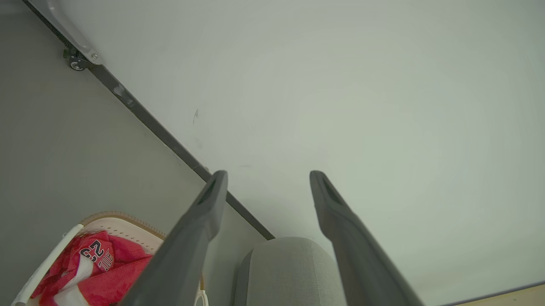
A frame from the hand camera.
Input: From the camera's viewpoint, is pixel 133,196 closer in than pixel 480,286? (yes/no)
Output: Yes
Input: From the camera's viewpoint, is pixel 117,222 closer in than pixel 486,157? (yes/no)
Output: Yes
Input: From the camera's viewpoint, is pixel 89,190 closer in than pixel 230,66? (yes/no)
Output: Yes
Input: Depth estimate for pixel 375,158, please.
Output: 830 millimetres
